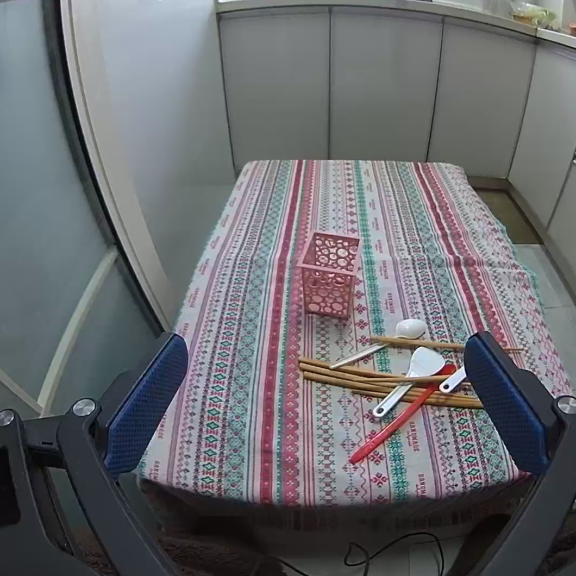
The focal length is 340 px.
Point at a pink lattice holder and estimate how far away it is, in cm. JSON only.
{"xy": [321, 271], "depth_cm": 42.6}
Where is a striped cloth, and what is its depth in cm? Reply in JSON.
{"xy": [249, 433], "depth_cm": 34.2}
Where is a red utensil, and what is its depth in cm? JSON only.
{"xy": [448, 369], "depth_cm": 41.0}
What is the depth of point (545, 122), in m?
1.006
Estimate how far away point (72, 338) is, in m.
0.290
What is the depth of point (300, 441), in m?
0.339
